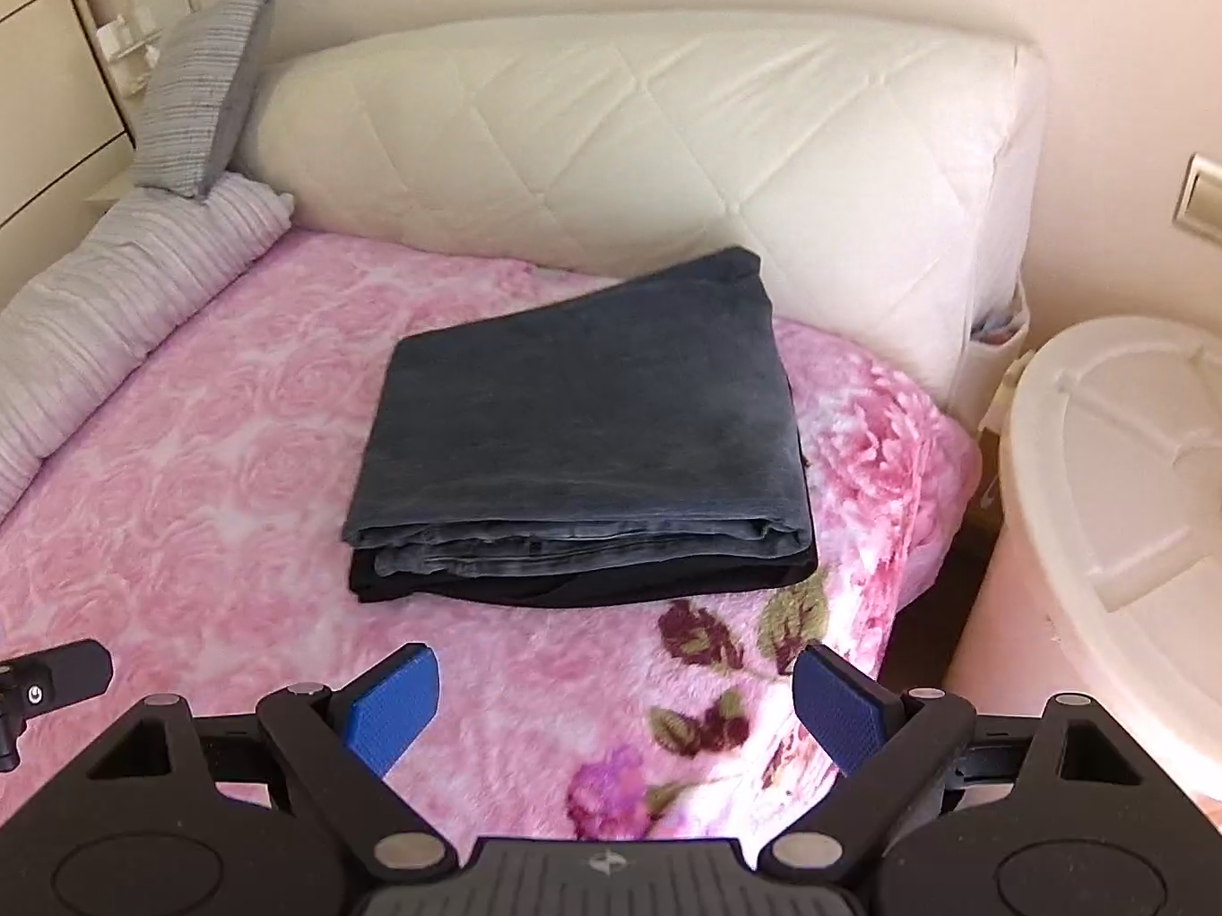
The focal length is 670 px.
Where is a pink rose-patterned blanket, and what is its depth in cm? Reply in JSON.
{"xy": [179, 532], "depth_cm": 58.1}
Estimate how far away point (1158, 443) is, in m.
0.424
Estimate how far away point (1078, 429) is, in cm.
43.9
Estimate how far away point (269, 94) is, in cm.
81.4
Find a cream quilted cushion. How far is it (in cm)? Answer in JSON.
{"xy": [867, 152], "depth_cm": 44.1}
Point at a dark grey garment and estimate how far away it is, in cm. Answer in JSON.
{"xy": [623, 424], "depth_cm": 43.9}
